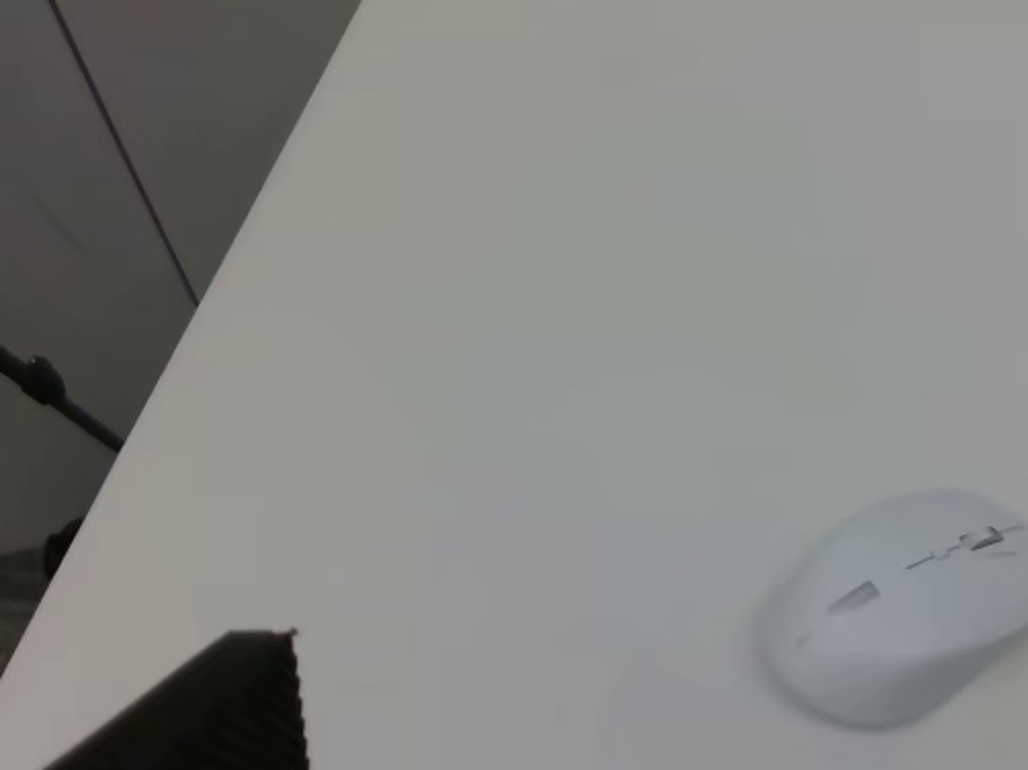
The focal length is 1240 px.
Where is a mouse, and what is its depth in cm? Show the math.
Position in the image: (912, 607)
Opposite edges: (839, 525), (968, 681)
Span in the image = sqrt((968 - 839)^2 + (681 - 525)^2) = 202 px
Real span ≈ 6.5 cm
Distance from the camera = focal length * real span / span in the image = 1240 * 6.5 / 202 = 39.9 cm
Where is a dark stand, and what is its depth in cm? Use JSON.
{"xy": [41, 386], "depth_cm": 86.0}
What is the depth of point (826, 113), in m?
0.562
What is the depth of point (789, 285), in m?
0.494
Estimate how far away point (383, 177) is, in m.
0.533
